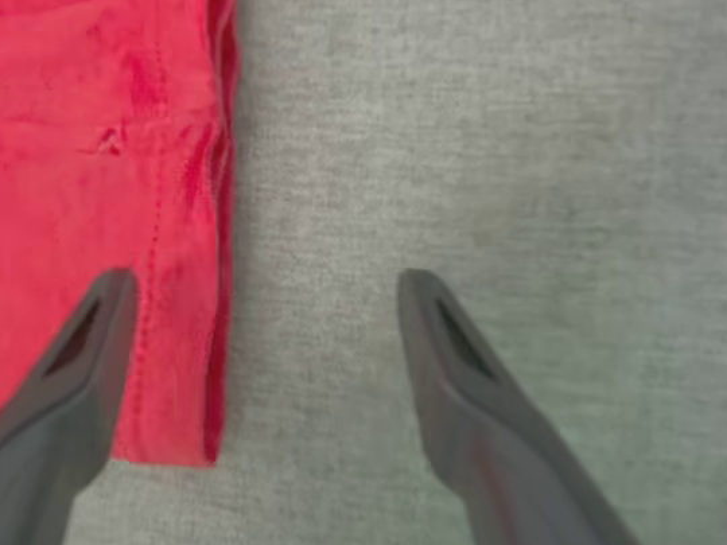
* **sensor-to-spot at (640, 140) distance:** 13.0 cm.
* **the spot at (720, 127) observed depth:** 12.9 cm.
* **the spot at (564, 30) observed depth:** 13.1 cm.
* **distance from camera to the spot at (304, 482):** 13.6 cm.
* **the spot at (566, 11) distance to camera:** 13.1 cm.
